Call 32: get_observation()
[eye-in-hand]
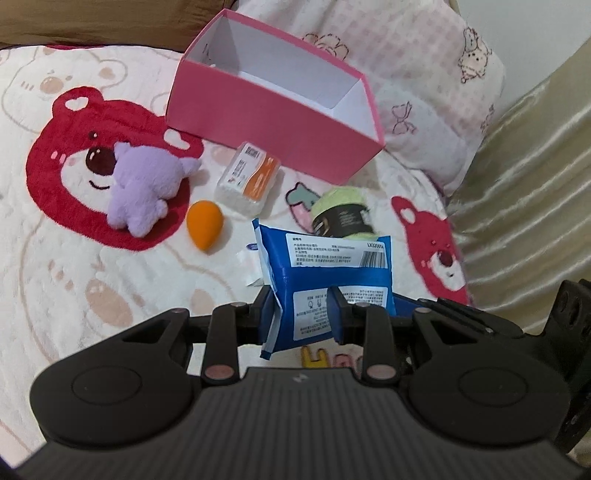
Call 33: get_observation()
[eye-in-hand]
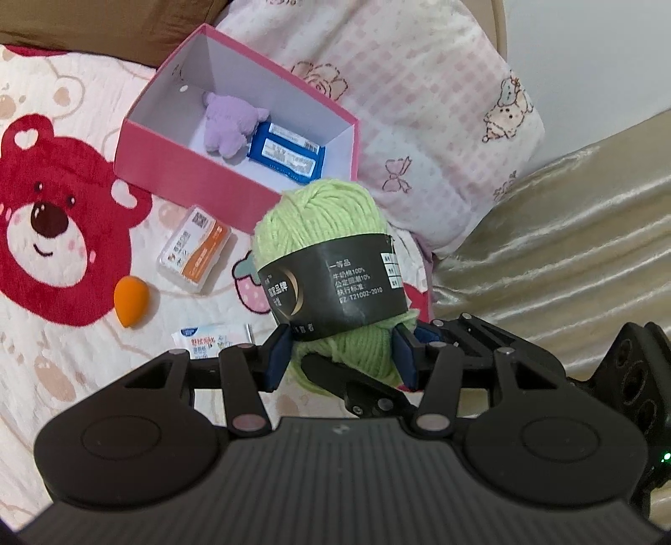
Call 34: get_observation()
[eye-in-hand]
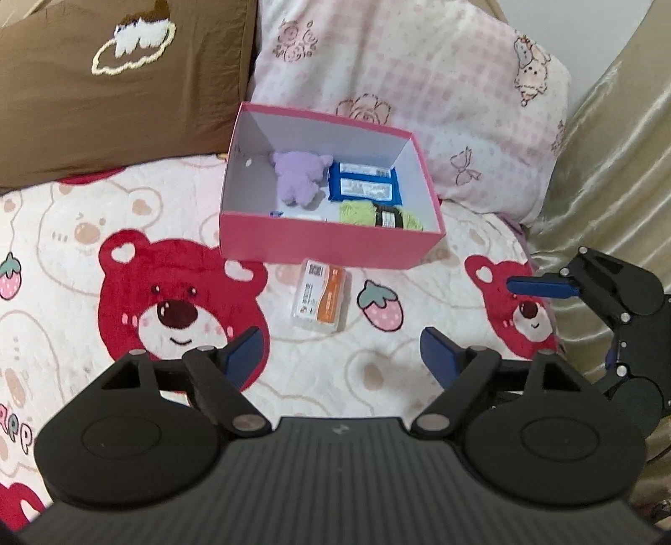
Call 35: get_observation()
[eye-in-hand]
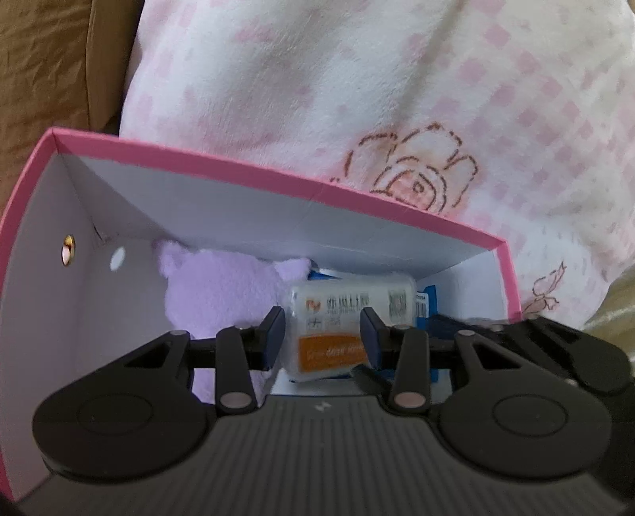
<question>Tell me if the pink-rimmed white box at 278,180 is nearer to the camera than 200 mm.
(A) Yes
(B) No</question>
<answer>A</answer>
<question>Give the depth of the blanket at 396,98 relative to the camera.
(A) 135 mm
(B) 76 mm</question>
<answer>A</answer>
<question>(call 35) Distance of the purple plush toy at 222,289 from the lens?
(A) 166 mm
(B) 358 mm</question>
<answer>A</answer>
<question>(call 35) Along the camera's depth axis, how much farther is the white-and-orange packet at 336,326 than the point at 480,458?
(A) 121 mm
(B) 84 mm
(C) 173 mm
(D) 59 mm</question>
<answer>A</answer>
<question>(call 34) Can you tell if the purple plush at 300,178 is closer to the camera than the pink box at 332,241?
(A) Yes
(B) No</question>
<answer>B</answer>
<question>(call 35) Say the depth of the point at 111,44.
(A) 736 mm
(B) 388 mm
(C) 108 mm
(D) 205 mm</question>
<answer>C</answer>
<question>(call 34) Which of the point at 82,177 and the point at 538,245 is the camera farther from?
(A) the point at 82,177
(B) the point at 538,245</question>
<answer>B</answer>
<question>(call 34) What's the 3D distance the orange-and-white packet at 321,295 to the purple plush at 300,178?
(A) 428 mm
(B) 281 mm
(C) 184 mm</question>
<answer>C</answer>
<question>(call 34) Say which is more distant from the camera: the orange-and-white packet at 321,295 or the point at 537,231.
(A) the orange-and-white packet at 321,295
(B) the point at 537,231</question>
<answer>B</answer>
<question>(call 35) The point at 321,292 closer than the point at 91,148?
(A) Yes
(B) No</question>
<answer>B</answer>
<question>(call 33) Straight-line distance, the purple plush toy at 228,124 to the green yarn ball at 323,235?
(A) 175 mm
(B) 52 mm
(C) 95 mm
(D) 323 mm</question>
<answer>D</answer>
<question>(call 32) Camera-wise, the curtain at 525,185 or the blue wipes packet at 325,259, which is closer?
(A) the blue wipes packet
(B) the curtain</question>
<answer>A</answer>
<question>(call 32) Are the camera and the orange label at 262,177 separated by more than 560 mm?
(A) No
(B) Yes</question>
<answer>A</answer>
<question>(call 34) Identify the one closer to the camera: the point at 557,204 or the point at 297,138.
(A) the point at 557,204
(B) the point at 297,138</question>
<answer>B</answer>
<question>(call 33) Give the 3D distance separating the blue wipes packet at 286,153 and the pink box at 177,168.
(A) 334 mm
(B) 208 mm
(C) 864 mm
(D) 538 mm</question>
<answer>B</answer>
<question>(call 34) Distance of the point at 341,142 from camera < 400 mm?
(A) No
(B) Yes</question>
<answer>A</answer>
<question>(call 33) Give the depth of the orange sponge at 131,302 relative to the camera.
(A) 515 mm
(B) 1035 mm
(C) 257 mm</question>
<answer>C</answer>
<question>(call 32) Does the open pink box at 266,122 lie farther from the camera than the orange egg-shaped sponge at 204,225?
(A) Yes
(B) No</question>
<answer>A</answer>
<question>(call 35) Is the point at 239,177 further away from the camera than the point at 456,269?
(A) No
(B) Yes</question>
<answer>A</answer>
